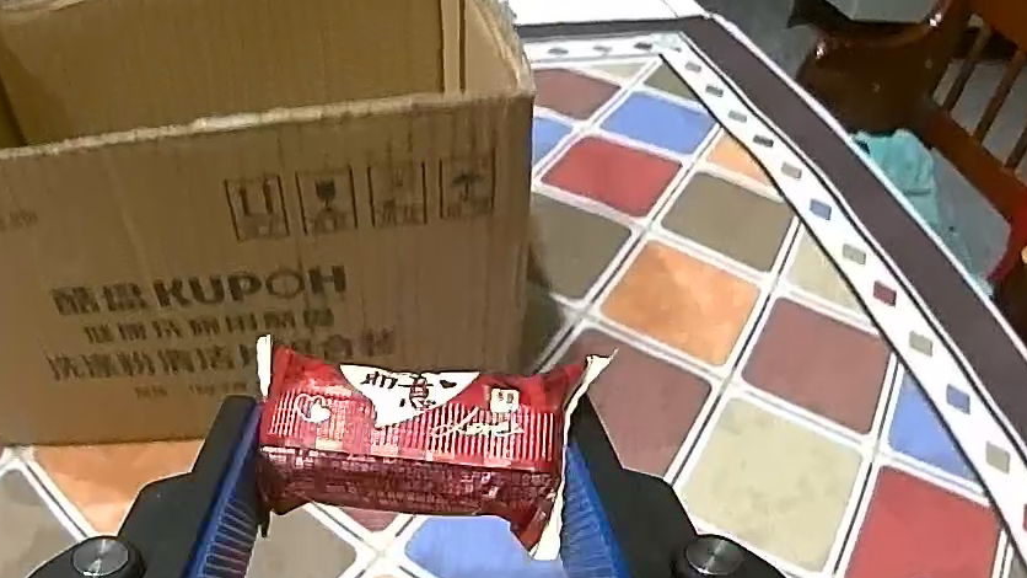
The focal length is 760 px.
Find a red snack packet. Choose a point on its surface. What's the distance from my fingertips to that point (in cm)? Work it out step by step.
Where the fingertips would meet: pixel (411, 416), depth ≈ 12.9 cm
Red snack packet: pixel (342, 434), depth ≈ 10.5 cm
Forward = object depth - fingertip depth = 10.5 - 12.9 = -2.4 cm
Right of the fingertips ≈ -1.0 cm
Down from the fingertips ≈ -0.4 cm
Total distance = √(forward² + right² + down²) = √((-2.4)² + (-1.0)² + (-0.4)²) = 2.6 cm
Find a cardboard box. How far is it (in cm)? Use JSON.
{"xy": [123, 178], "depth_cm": 21.4}
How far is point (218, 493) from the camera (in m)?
0.09
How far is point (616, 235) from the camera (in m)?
0.39
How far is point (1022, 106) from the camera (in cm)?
181.8
